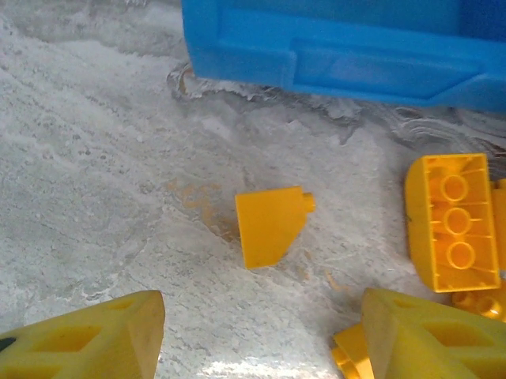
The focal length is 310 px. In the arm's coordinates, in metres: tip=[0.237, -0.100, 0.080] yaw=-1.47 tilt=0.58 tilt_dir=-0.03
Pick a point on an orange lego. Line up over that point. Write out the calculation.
Orange lego: at (448, 197)
Spot straight below the gripper: (250, 274)
Error right in the image ≈ 0.094 m
Error up in the image ≈ 0.038 m
Image right, in the arm's axes = (cos(yaw), sin(yaw)) = (cos(-1.47), sin(-1.47)) = (0.101, -0.995)
Image up, in the arm's axes = (-sin(yaw), cos(yaw)) = (0.995, 0.101)
Move = error right × image right + error up × image up = 0.094 × (0.101, -0.995) + 0.038 × (0.995, 0.101) = (0.047, -0.090) m
Target = tip + move = (0.237, -0.100) + (0.047, -0.090) = (0.284, -0.190) m
Distance to move = √(0.047² + (-0.090)²) = 0.102 m
Already lined up (within 0.02 m)? 0.102 ≥ 0.02, so no
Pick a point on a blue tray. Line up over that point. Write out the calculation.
Blue tray: at (401, 51)
Spot straight below the gripper: (250, 274)
Error right in the image ≈ 0.053 m
Error up in the image ≈ 0.088 m
Image right, in the arm's axes = (cos(yaw), sin(yaw)) = (cos(-1.47), sin(-1.47)) = (0.101, -0.995)
Image up, in the arm's axes = (-sin(yaw), cos(yaw)) = (0.995, 0.101)
Move = error right × image right + error up × image up = 0.053 × (0.101, -0.995) + 0.088 × (0.995, 0.101) = (0.093, -0.044) m
Target = tip + move = (0.237, -0.100) + (0.093, -0.044) = (0.330, -0.144) m
Distance to move = √(0.093² + (-0.044)²) = 0.103 m
Already lined up (within 0.02 m)? 0.103 ≥ 0.02, so no
